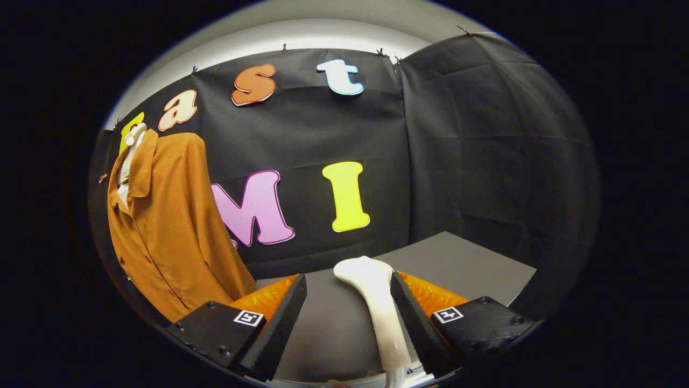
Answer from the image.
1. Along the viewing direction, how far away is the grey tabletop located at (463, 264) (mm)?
267 millimeters
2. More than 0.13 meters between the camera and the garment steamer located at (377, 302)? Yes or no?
yes
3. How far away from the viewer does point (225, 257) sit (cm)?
23.2 centimeters
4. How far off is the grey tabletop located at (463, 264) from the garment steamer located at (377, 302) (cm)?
20.1 centimeters
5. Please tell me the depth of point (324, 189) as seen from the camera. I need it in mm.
714 millimeters
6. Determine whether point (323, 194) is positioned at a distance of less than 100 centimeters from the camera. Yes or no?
yes
